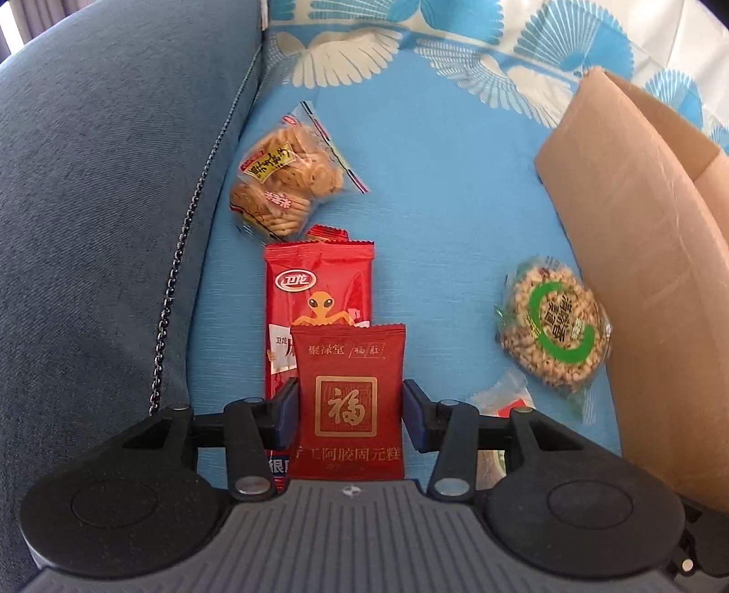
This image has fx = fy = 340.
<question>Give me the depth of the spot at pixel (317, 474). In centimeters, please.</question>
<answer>13.3 cm.</answer>
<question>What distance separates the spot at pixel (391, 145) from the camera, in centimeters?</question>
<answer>27.6 cm.</answer>
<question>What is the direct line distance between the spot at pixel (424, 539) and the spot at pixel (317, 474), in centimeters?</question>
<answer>9.6 cm.</answer>
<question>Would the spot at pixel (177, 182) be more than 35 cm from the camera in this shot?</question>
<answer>No.</answer>
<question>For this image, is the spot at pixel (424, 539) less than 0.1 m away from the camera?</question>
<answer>Yes.</answer>
